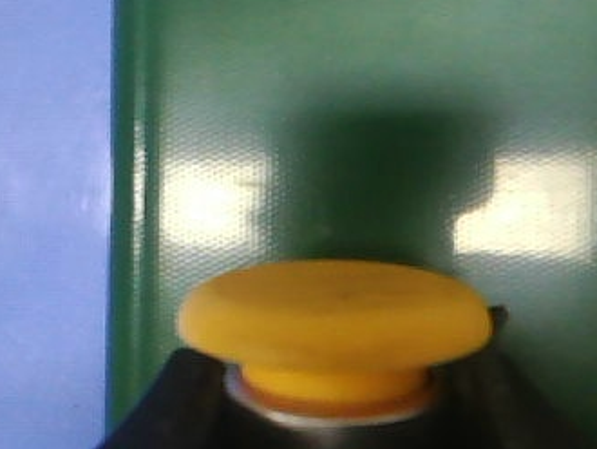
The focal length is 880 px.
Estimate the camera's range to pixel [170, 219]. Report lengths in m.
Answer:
0.160
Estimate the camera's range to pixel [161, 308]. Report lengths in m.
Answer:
0.161
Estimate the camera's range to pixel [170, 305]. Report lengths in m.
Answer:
0.160
